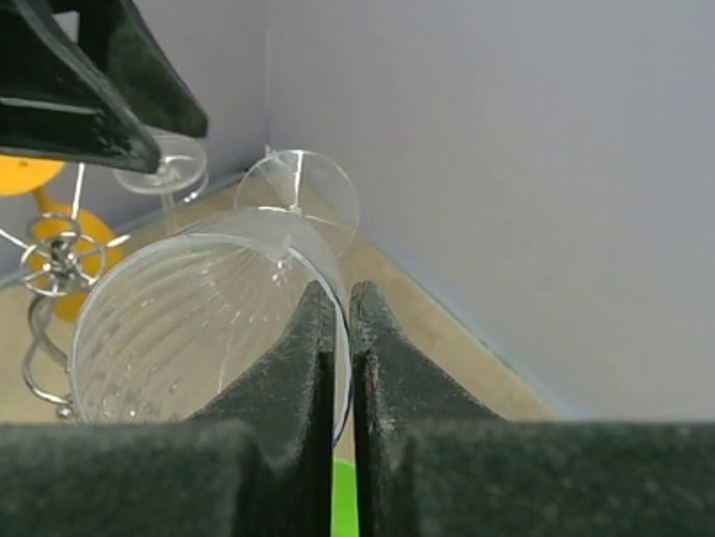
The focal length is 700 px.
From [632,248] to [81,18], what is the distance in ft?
1.698

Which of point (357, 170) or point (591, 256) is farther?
point (357, 170)

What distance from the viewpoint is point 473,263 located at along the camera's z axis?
84.5 cm

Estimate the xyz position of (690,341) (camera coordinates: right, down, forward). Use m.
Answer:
(0.307, 0.067, 0.652)

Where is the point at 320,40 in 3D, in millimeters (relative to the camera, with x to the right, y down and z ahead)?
(-48, -294, 882)

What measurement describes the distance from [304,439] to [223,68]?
943 millimetres

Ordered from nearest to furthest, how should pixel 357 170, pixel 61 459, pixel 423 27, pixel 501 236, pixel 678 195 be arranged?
pixel 61 459, pixel 678 195, pixel 423 27, pixel 501 236, pixel 357 170

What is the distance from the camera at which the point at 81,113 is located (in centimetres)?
29.5

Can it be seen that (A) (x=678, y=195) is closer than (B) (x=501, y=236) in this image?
Yes

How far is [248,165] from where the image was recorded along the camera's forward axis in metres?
1.110

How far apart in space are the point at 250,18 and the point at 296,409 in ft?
3.037

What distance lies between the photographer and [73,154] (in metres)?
0.302

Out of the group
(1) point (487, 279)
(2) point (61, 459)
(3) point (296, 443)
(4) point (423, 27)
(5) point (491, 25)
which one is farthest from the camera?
(1) point (487, 279)

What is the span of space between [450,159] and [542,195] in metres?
0.129

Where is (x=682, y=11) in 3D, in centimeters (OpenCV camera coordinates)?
(25.0, -19.8, 52.5)

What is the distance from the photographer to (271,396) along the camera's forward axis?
0.293 ft

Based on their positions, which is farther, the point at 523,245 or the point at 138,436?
the point at 523,245

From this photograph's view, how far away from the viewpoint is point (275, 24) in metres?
0.944

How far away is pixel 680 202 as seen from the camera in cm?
59.7

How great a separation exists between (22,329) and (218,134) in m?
0.385

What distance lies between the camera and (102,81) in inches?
11.58

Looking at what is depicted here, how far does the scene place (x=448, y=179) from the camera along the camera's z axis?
0.811 metres

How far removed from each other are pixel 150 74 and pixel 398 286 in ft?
1.978
